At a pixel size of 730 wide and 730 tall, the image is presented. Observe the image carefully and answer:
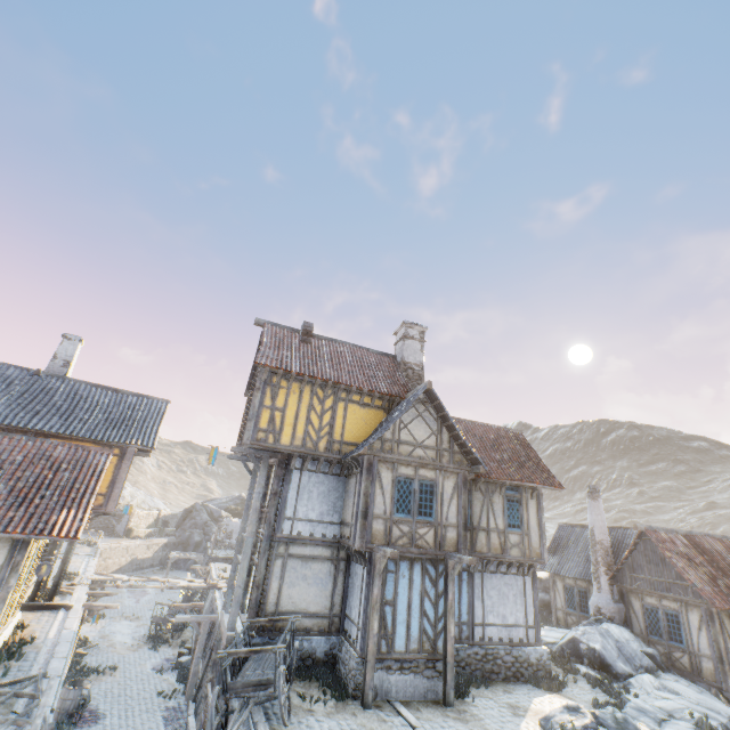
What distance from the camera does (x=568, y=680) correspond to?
14.1 metres

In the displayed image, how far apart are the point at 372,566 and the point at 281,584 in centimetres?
351

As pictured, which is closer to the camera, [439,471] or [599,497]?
[439,471]

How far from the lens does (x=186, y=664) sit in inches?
760

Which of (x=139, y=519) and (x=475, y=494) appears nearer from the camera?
(x=475, y=494)

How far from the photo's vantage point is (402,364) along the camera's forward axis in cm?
1848

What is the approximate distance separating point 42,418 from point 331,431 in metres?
13.4

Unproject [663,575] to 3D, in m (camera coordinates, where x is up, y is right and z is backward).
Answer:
(-10.08, 14.29, -17.48)

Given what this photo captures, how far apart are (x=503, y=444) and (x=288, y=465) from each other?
10.4 m

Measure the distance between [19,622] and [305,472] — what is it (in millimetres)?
11367

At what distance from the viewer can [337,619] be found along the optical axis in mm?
13109

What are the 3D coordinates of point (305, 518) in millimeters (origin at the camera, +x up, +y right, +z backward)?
(-5799, -2264, -13797)

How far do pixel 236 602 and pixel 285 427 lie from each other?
601 cm

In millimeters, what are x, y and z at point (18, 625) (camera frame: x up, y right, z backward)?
(-9300, -12352, -13023)

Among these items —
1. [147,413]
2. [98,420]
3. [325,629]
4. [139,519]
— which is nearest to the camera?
[325,629]

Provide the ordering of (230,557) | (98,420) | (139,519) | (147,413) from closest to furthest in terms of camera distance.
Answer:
1. (98,420)
2. (147,413)
3. (230,557)
4. (139,519)

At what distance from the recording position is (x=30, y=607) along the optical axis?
15008 mm

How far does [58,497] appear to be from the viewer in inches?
492

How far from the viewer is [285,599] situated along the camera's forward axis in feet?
41.7

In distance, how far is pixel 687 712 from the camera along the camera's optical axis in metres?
11.5

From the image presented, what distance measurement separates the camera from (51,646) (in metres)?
11.9

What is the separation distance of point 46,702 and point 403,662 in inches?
354

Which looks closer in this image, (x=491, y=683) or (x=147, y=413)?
(x=491, y=683)
